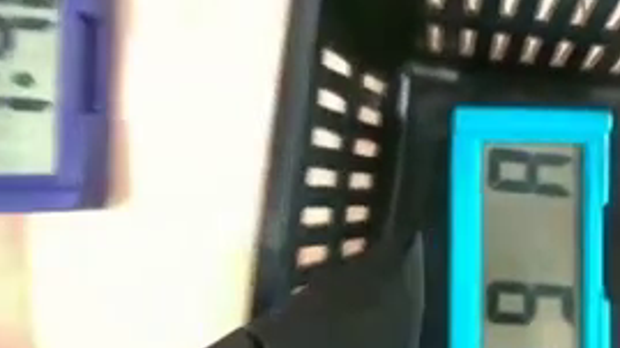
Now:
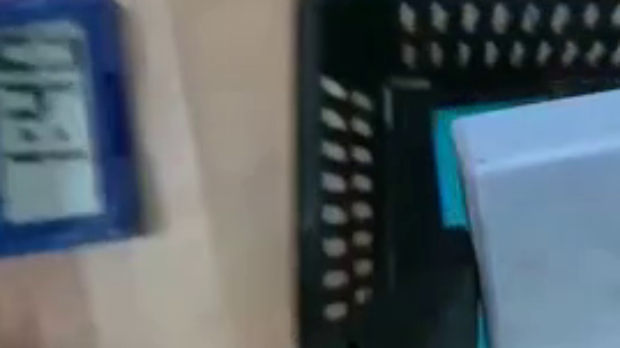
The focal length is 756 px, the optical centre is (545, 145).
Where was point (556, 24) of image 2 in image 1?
[613, 22]
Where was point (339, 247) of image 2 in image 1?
[319, 253]
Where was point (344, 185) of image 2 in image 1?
[336, 180]
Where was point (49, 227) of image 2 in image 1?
out of view
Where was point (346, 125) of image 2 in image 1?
[348, 110]
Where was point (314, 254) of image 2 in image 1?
[281, 263]
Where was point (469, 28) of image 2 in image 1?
[508, 14]
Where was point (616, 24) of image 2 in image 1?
out of view
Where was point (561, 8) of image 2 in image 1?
out of view
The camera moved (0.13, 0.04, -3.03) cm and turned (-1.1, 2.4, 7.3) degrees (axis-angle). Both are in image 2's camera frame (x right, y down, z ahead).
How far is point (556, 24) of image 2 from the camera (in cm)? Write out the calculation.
In image 1: (613, 22)
Lens distortion: small
Corrected for the turn = (613, 22) rotated by (1.1, -2.4, -7.3) degrees = (564, 2)
Shift in y = 2 - 24 = -22 px
Pixels from centre = 2 - 145 = -143 px
Depth = (focal length * move down - pixels from centre * move ahead) / shift = (756 * 0.04 - (-143) * (-3.03)) / (-22) = (30.24 - 433.29) / (-22) = -403.05 / (-22) = 18.3 cm
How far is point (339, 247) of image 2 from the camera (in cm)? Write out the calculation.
In image 1: (319, 253)
Lens distortion: small
Corrected for the turn = (319, 253) rotated by (1.1, -2.4, -7.3) degrees = (300, 270)
Shift in x = 300 - 339 = -39 px
Pixels from centre = 300 - 545 = -245 px
Depth = (focal length * move right - pixels from centre * move ahead) / shift = (756 * 0.13 - (-245) * (-3.03)) / (-39) = (98.28 - 742.35) / (-39) = -644.07 / (-39) = 16.5 cm
